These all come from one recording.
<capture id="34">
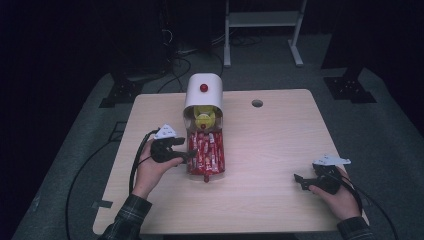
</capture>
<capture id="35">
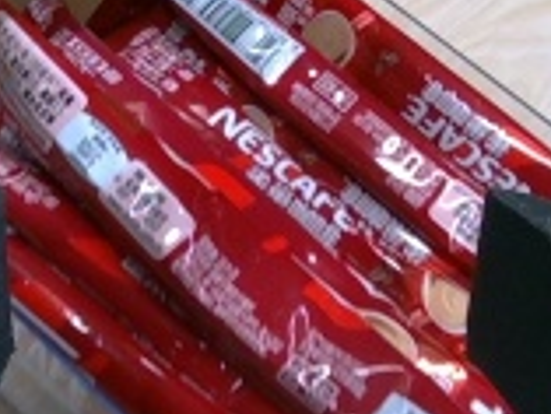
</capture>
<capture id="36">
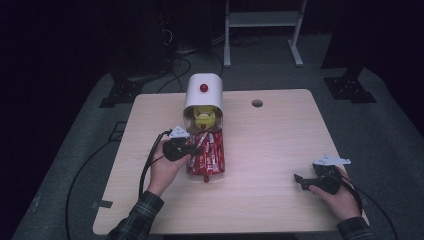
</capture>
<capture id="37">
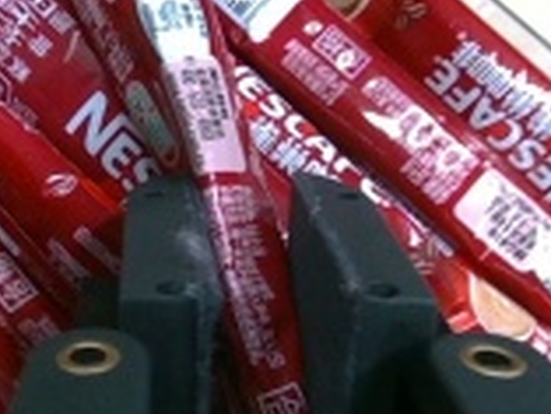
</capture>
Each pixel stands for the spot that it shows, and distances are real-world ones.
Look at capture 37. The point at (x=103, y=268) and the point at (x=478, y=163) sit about 7.4 centimeters from each other.
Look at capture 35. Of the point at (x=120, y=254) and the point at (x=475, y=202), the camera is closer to the point at (x=120, y=254).
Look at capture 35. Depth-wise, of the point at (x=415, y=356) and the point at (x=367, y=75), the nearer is the point at (x=415, y=356).
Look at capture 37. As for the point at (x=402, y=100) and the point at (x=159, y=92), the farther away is the point at (x=402, y=100).
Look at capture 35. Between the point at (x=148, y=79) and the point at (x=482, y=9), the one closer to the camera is the point at (x=148, y=79).
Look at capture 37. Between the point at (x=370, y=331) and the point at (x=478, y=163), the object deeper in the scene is the point at (x=478, y=163).
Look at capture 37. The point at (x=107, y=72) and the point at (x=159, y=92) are 1.2 centimeters apart.
